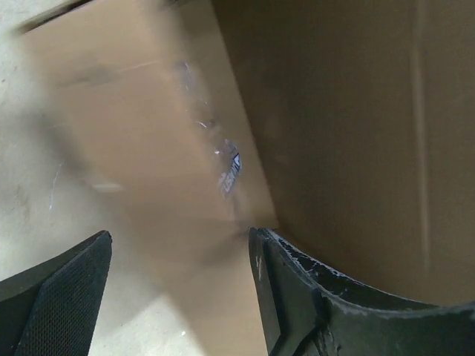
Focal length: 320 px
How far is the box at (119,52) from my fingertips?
8.1 centimeters.
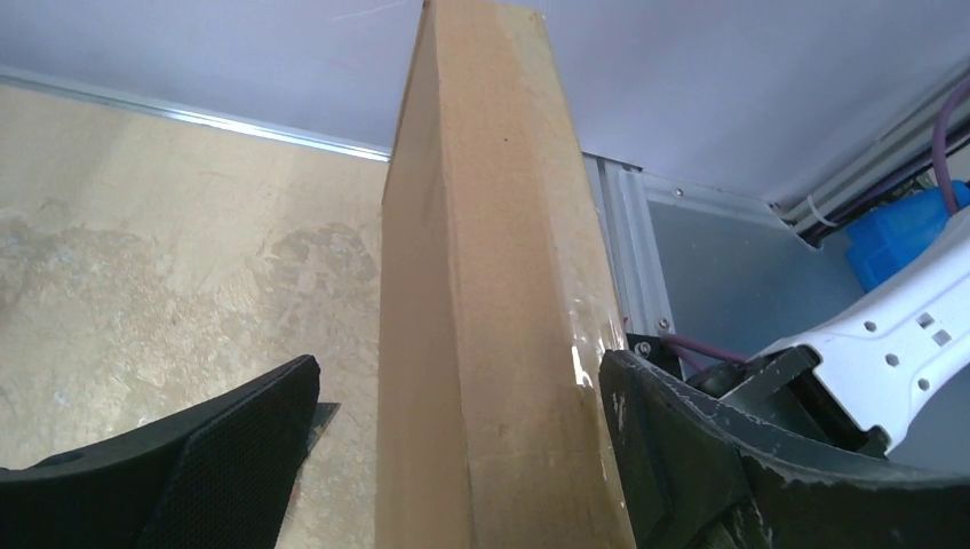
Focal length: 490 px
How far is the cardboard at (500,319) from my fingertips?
1.6 centimeters.
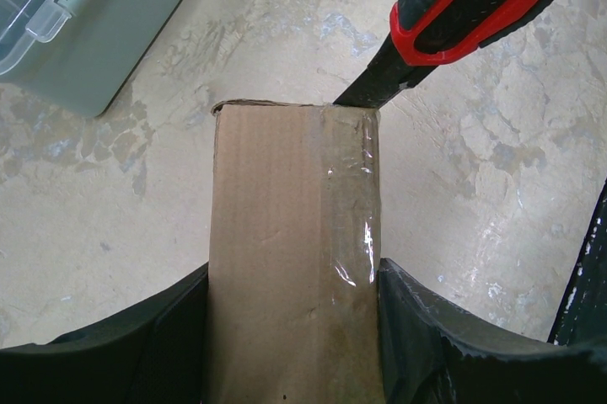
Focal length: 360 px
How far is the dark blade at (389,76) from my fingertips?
7.9 centimeters.
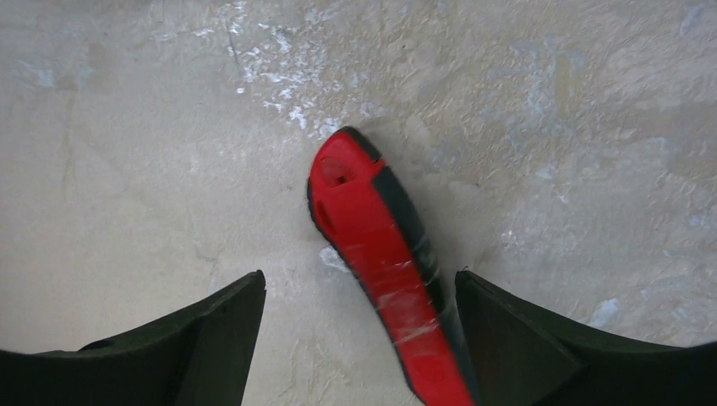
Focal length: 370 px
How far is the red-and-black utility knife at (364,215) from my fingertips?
2.5 centimeters.
